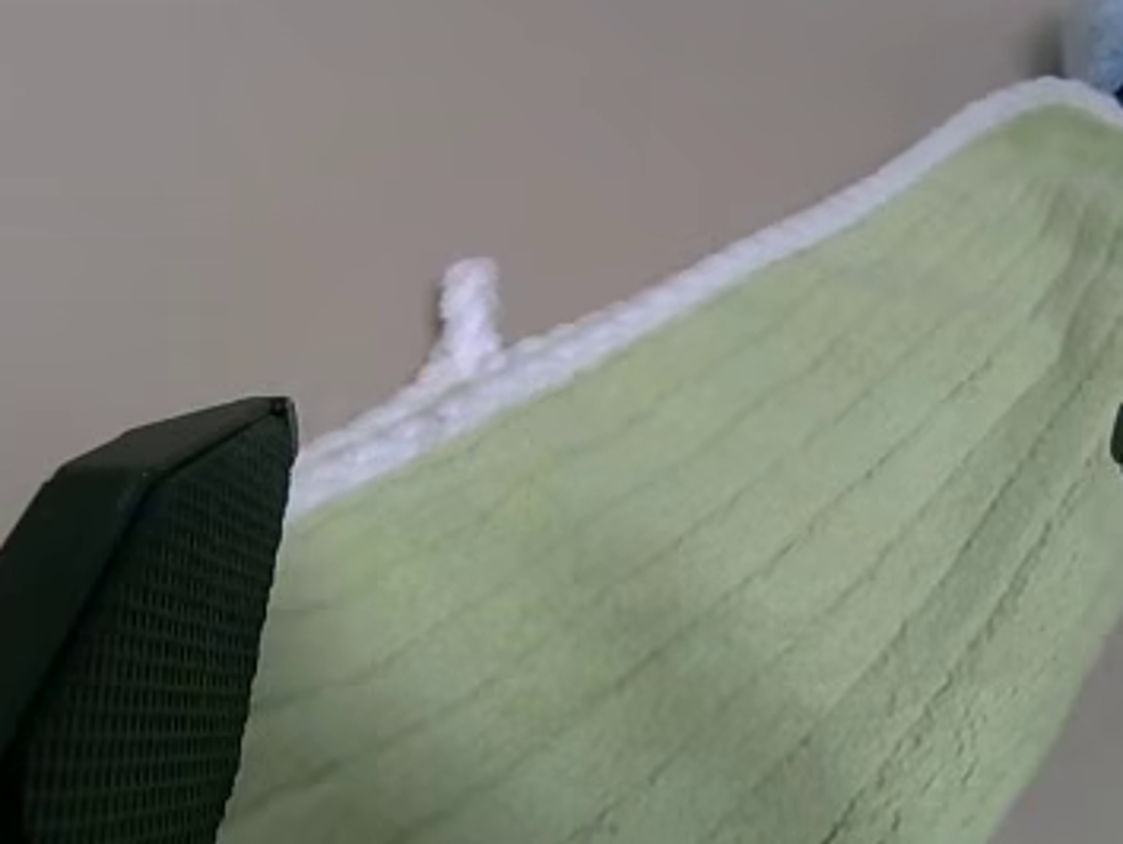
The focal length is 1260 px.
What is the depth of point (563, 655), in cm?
17.2
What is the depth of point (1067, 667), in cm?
19.4
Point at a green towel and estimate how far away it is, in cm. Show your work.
Location: (661, 693)
Endpoints: (422, 460), (1002, 814)
Apparent size = √((1002 − 422)² + (814 − 460)²) = 679 px
Physical size ≈ 9.7 cm
Distance from the camera = focal length × physical size / apparent size = 1260 × 9.7 / 679 = 18.0 cm
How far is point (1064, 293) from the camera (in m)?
0.284
